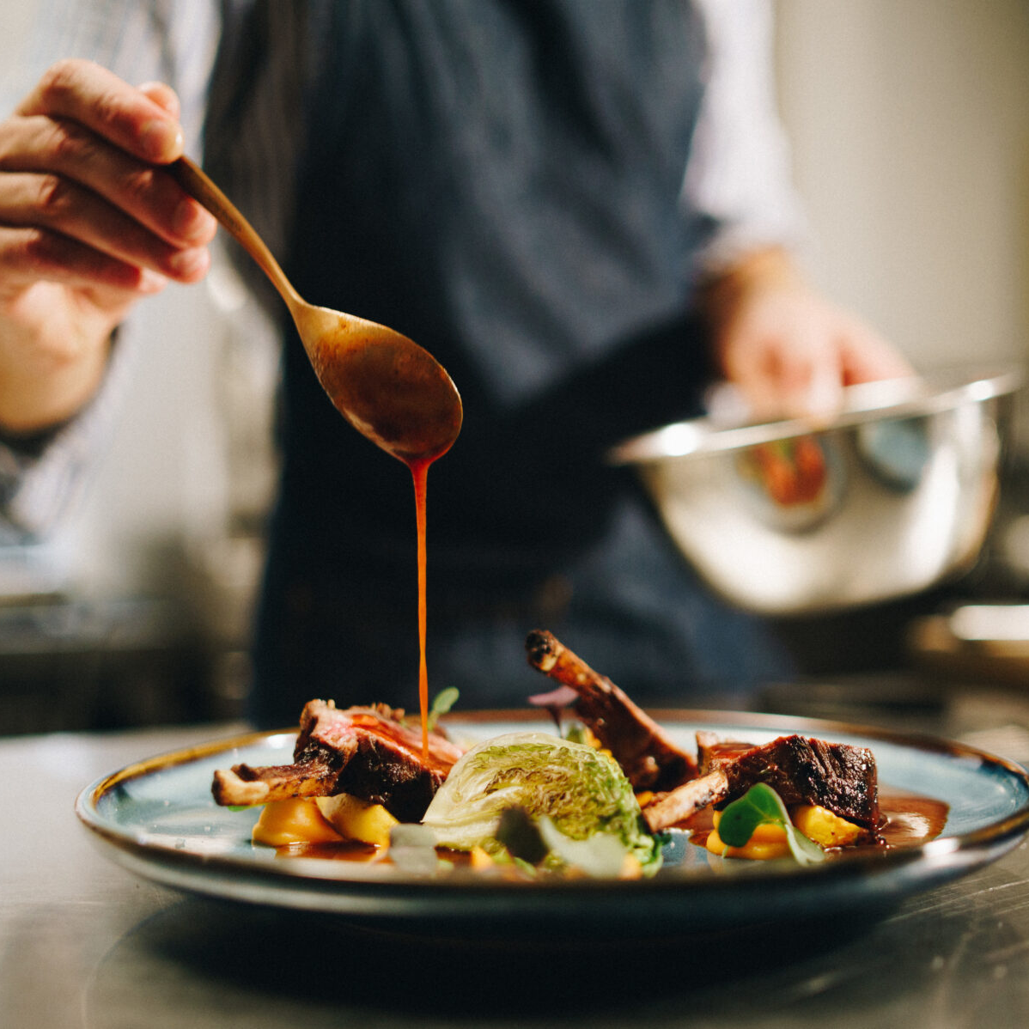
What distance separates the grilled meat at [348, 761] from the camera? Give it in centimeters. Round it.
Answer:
Estimated at 50 centimeters.
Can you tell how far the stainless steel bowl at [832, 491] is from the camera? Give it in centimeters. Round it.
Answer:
It's 84 centimeters away.
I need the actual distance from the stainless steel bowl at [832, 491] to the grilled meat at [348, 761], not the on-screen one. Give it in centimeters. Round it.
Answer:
Close to 40 centimeters.
